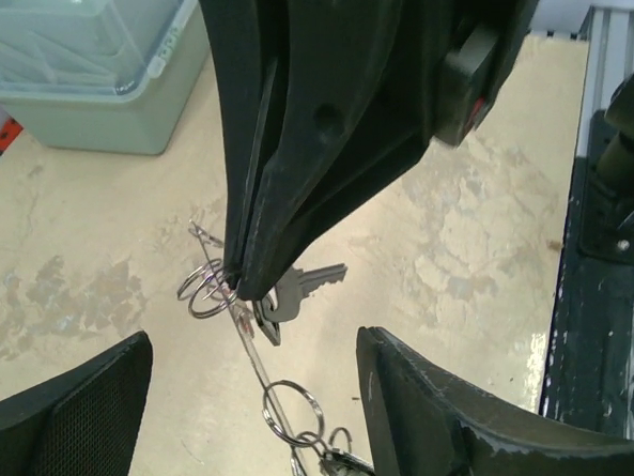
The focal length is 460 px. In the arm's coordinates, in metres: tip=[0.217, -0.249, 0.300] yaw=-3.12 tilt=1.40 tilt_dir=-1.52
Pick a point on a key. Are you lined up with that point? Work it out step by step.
Key: pixel (298, 282)
Where the gripper would land if lowered straight down: (326, 465)
Error right in the image: about 0.010 m, after correcting for the viewing angle (in raw pixels, the point is left of the landing spot)
Error up in the image: about 0.034 m
Image right, in the arm's axes = (cos(yaw), sin(yaw)) = (cos(-3.12), sin(-3.12)) = (-1.000, -0.022)
Image up, in the arm's axes = (-sin(yaw), cos(yaw)) = (0.022, -1.000)
Move = error right * image right + error up * image up = 0.010 * (-1.000, -0.022) + 0.034 * (0.022, -1.000) = (-0.009, -0.034) m
Target = tip + move = (0.217, -0.249) + (-0.009, -0.034) = (0.208, -0.283) m
Distance to move = sqrt((-0.009)^2 + (-0.034)^2) = 0.035 m
Lined up (within 0.02 m)? 0.035 >= 0.02, so no
